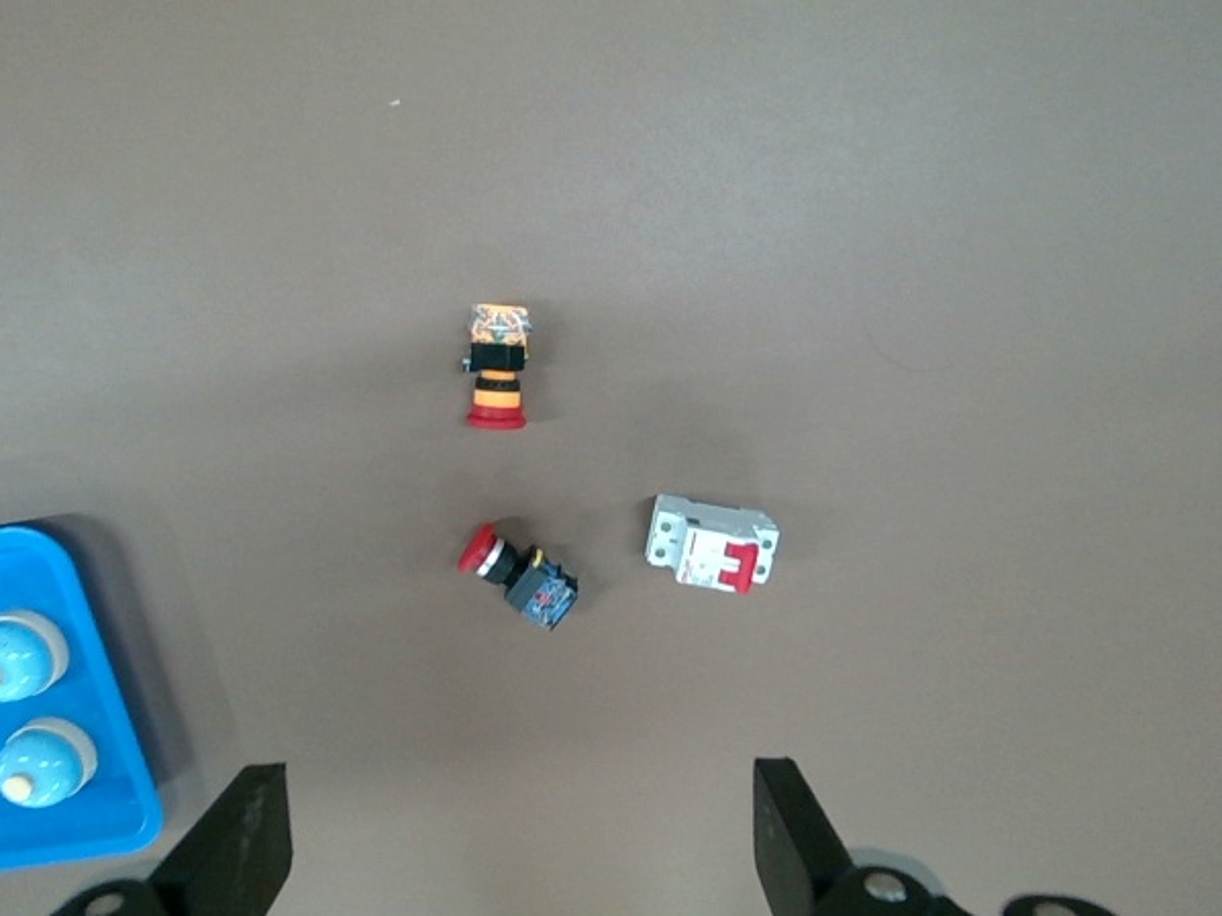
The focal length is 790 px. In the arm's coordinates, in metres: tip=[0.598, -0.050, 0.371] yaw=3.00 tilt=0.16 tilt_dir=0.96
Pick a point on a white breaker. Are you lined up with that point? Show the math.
White breaker: at (717, 545)
Where the gripper would land: (591, 434)
Gap right in the image ≈ 0.078 m
Gap up in the image ≈ -0.056 m
Image right, in the arm's axes = (cos(yaw), sin(yaw)) = (cos(3.00), sin(3.00)) = (-0.990, 0.141)
Image up, in the arm's axes = (-sin(yaw), cos(yaw)) = (-0.141, -0.990)
Move = gap right * image right + gap up * image up = 0.078 * (-0.990, 0.141) + (-0.056) * (-0.141, -0.990) = (-0.069, 0.066) m
New position = tip + move = (0.598, -0.050) + (-0.069, 0.066) = (0.529, 0.016) m
Length of the move = sqrt((-0.069)^2 + 0.066^2) = 0.095 m
Lined up (within 0.02 m)? 0.095 >= 0.02, so no
